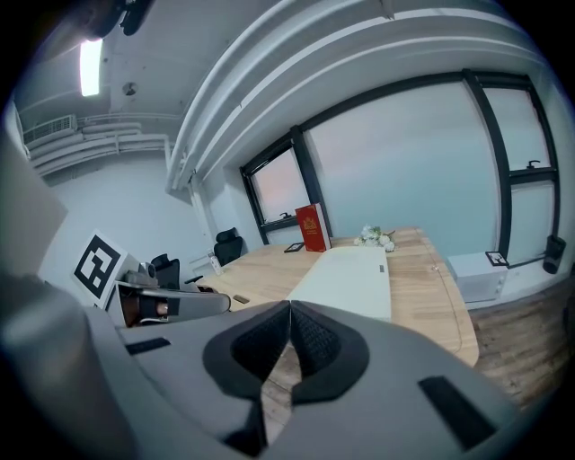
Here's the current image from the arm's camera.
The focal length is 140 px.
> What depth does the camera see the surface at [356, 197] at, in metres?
1.112 m.
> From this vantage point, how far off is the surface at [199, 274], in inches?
81.2 in.
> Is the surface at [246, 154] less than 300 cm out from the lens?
Yep.
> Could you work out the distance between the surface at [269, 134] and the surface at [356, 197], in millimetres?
1024 mm.
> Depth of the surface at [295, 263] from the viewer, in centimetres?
71.5 cm.
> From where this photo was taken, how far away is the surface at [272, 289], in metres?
0.524 m.
